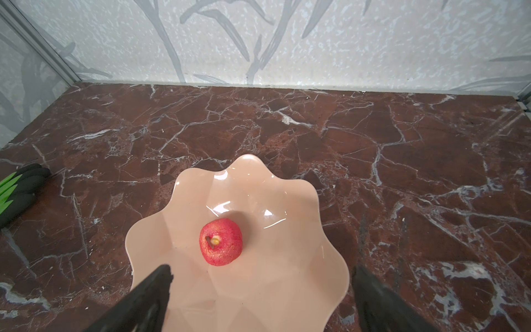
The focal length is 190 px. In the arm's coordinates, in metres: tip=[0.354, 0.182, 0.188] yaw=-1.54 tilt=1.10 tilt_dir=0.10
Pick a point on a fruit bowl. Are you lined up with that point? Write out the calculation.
Fruit bowl: at (281, 288)
Going straight down, the gripper lands at: (274, 295)
Error right in the picture: about 0.008 m
Error up in the picture: about 0.006 m
Picture right, in the arm's axes = (cos(yaw), sin(yaw)) = (cos(-1.54), sin(-1.54)) = (0.031, -1.000)
Picture up, in the arm's axes = (-sin(yaw), cos(yaw)) = (1.000, 0.031)
Move = error right * picture right + error up * picture up = 0.008 * (0.031, -1.000) + 0.006 * (1.000, 0.031) = (0.006, -0.008) m
New position = tip + move = (0.354, 0.182) + (0.006, -0.008) = (0.360, 0.174) m
Length of the move = sqrt(0.006^2 + (-0.008)^2) = 0.010 m
Lined up (within 0.02 m)? 0.010 < 0.02, so yes
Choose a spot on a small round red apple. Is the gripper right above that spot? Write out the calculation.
Small round red apple: at (220, 235)
Going straight down, the gripper lands at: (274, 295)
Error right in the picture: about -0.062 m
Error up in the picture: about 0.057 m
Picture right, in the arm's axes = (cos(yaw), sin(yaw)) = (cos(-1.54), sin(-1.54)) = (0.031, -1.000)
Picture up, in the arm's axes = (-sin(yaw), cos(yaw)) = (1.000, 0.031)
Move = error right * picture right + error up * picture up = -0.062 * (0.031, -1.000) + 0.057 * (1.000, 0.031) = (0.055, 0.064) m
New position = tip + move = (0.354, 0.182) + (0.055, 0.064) = (0.409, 0.246) m
Length of the move = sqrt(0.055^2 + 0.064^2) = 0.084 m
Lined up (within 0.02 m)? 0.084 >= 0.02, so no
